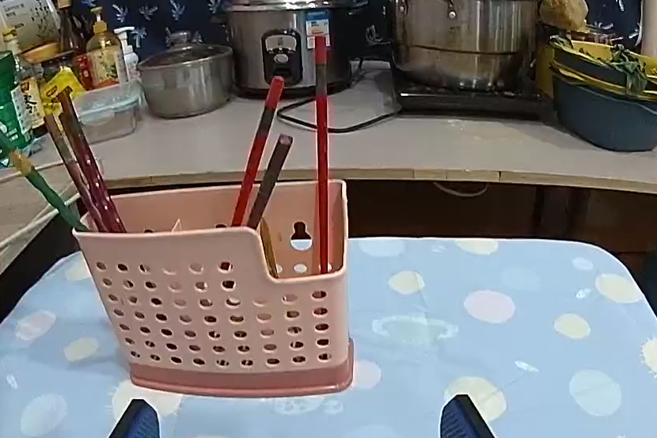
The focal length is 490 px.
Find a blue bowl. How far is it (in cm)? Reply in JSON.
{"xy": [620, 124], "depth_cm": 61.0}
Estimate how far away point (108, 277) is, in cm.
32.7
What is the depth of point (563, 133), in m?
0.703
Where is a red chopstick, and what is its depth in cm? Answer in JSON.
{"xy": [277, 81], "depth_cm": 30.0}
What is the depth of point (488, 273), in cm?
46.4
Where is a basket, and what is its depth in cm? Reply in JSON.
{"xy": [202, 318], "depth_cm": 33.2}
